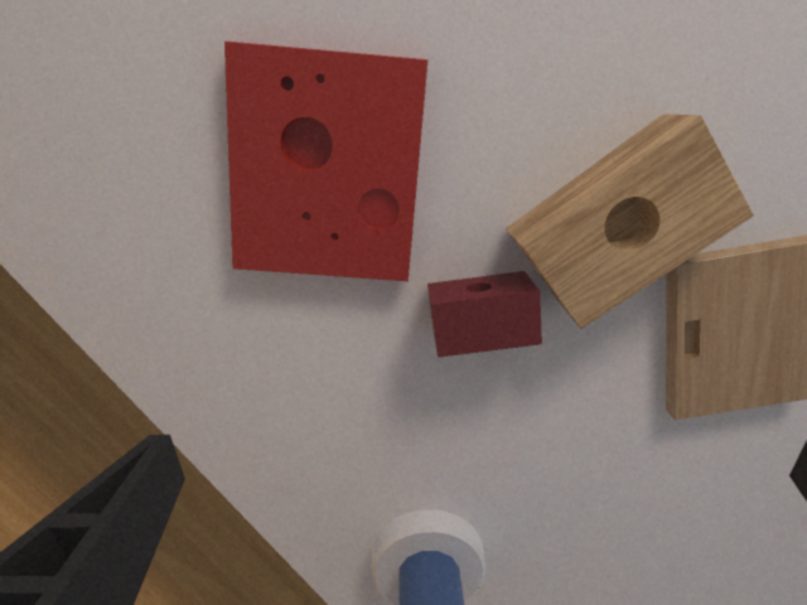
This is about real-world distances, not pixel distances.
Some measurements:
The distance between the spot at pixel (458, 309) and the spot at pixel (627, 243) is 106 mm.
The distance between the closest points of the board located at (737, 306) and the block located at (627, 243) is 15 mm.
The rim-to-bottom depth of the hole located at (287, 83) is 8 mm.
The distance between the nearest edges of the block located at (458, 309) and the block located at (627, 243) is 6 mm.
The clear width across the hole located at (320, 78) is 5 mm.
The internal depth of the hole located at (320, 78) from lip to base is 4 mm.
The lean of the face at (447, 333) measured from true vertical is 90 degrees.
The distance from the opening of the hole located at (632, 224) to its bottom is 22 mm.
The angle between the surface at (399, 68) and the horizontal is 0 degrees.
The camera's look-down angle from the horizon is 69 degrees.
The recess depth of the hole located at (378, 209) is 3 mm.
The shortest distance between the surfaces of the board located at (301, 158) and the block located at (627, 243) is 59 mm.
